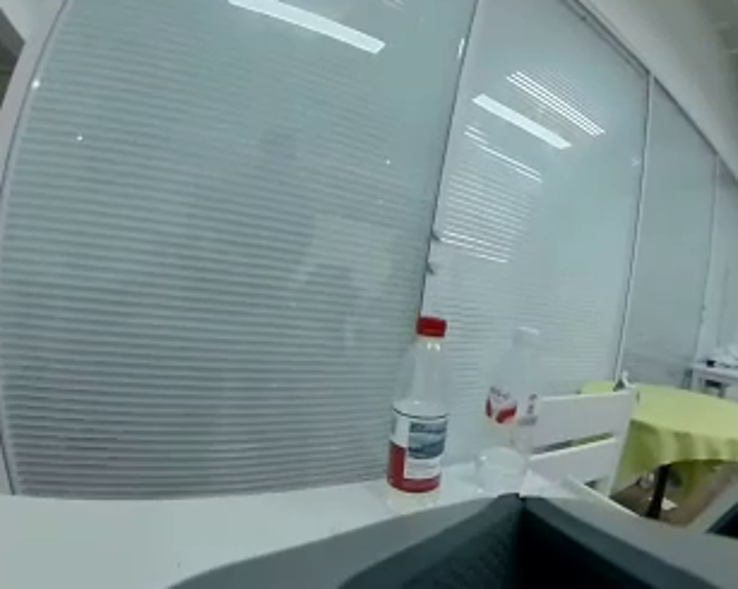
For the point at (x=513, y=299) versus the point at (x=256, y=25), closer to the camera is the point at (x=256, y=25).
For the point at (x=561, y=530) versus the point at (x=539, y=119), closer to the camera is the point at (x=561, y=530).
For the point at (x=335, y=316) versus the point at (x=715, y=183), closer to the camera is the point at (x=335, y=316).
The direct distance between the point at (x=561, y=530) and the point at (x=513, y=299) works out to 1198 mm.
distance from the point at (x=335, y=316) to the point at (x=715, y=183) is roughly 2689 mm
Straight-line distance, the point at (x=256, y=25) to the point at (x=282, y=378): 896 mm.
